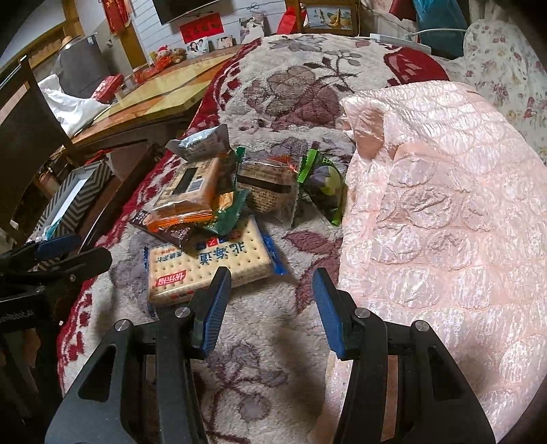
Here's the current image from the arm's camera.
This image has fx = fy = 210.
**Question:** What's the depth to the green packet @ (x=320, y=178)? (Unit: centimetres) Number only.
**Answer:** 18.3

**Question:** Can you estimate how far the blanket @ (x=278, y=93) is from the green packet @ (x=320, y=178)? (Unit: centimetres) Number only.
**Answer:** 22.6

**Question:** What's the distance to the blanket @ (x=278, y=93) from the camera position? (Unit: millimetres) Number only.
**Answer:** 312

